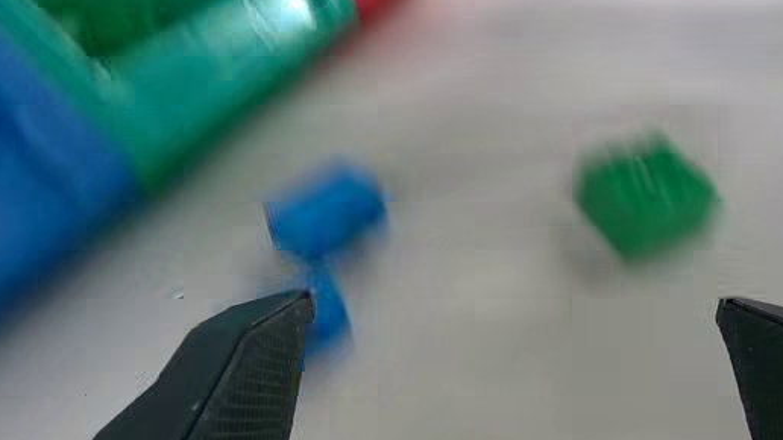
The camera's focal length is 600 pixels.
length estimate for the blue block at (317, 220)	0.039 meters.
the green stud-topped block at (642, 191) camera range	0.190 meters.
